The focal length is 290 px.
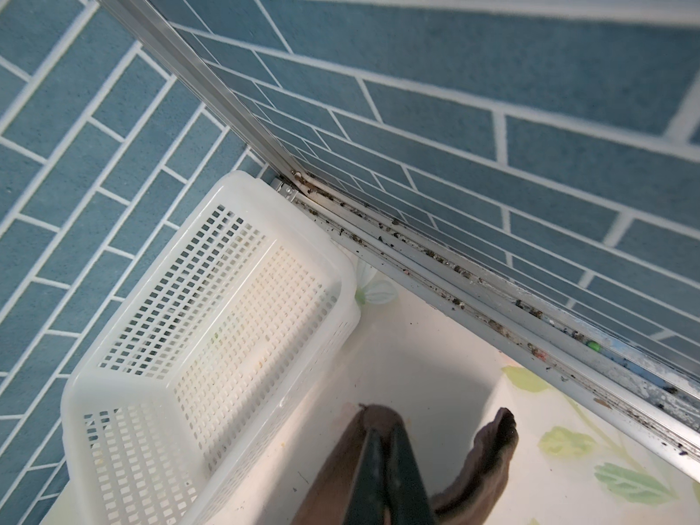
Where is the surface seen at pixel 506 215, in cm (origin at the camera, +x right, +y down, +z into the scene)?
(11.3, -3.2, 20.2)

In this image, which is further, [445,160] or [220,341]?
[220,341]

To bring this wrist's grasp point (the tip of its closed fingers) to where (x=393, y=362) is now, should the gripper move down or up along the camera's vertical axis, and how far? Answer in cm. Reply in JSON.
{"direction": "down", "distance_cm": 5.0}

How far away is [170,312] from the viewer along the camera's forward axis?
1.430 ft

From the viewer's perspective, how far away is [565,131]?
11.5 centimetres

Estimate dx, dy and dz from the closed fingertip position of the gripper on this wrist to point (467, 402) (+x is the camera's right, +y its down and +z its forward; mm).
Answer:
(106, 74, 181)

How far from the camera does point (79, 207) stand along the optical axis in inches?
15.90

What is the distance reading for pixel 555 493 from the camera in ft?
0.719

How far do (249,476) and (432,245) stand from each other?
1.157ft

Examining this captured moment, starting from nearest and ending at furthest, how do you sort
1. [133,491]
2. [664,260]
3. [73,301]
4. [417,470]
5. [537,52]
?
[417,470] → [537,52] → [664,260] → [133,491] → [73,301]

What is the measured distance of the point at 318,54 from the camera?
19.4 centimetres

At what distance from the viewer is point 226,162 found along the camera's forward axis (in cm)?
49.7

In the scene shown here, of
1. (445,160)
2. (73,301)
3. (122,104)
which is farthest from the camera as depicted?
(73,301)

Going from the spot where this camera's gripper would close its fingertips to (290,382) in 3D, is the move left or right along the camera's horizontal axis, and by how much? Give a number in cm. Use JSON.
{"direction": "left", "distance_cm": 5.9}

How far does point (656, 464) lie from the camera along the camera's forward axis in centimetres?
19.5

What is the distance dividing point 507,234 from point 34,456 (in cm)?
71.8

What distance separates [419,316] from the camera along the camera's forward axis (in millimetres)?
326

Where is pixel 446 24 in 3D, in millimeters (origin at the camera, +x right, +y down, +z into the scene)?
(38, -87, 114)

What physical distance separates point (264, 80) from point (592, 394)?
414 millimetres

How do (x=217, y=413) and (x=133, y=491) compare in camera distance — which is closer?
(x=133, y=491)

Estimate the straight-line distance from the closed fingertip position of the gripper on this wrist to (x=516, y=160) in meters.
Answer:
0.142

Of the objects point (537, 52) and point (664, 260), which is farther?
point (664, 260)

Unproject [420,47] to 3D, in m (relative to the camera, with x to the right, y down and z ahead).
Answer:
(0.032, -0.089, 0.132)

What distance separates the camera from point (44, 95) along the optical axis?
34.9 cm

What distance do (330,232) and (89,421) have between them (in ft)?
1.199

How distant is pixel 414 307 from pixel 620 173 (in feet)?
0.783

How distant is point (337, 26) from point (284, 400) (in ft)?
0.818
